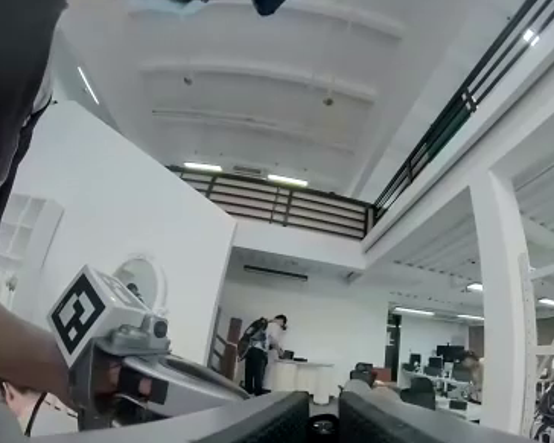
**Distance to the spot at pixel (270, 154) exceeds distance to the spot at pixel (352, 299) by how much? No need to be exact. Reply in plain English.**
It's 272 cm farther away.

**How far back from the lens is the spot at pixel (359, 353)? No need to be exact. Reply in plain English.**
Estimated at 387 cm.

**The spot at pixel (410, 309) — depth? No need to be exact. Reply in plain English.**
Roughly 446 cm.

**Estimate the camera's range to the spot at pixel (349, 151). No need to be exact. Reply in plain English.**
Roughly 626 cm.

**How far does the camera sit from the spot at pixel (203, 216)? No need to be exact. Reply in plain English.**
About 210 cm from the camera.

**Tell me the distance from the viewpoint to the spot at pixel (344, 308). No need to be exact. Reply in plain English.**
It's about 431 cm away.

